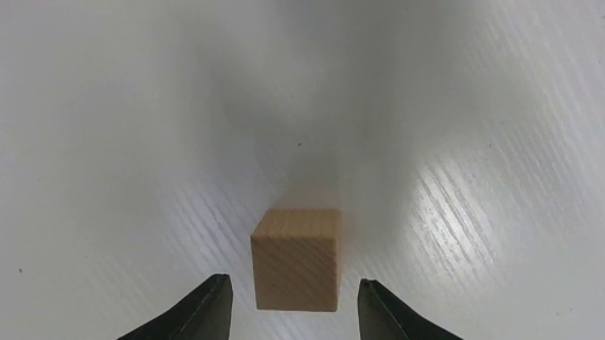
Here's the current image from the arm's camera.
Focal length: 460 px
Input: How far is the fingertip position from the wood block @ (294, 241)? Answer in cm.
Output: 1.7
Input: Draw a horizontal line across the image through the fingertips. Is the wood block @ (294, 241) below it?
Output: no
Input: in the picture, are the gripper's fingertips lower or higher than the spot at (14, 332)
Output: higher
